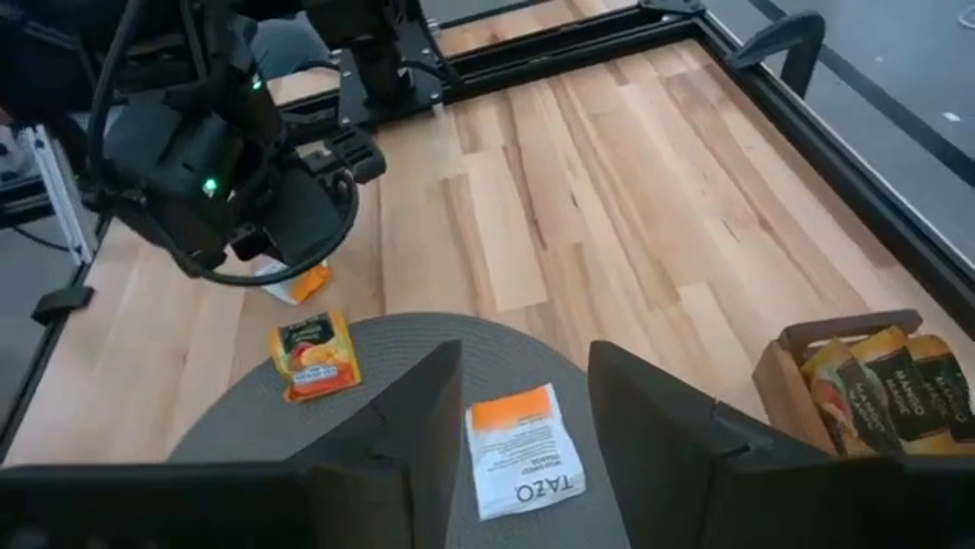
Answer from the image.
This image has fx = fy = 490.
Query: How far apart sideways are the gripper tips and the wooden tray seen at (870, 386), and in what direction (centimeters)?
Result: 19.1 cm right, roughly.
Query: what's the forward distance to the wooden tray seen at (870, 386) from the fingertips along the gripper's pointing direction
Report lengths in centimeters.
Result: Looks like 12.3 cm.
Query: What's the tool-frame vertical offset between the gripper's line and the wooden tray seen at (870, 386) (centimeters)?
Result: 8.7 cm down in the wrist view.
